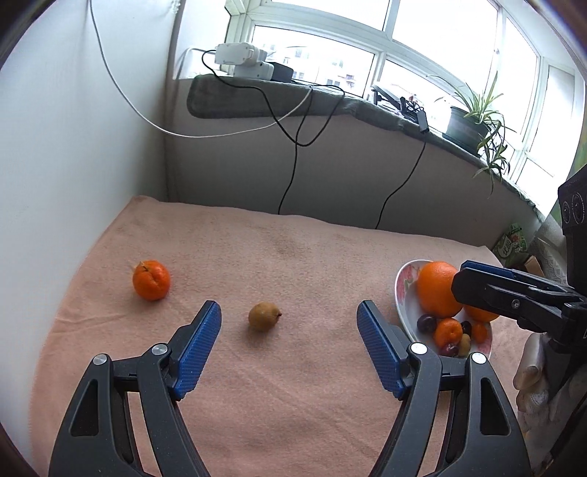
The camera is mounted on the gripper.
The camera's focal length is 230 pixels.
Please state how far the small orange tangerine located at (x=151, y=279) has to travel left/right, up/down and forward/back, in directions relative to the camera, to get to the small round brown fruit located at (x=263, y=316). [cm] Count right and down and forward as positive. [11, 3, 1]
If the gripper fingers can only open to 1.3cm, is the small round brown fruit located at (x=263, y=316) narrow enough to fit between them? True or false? False
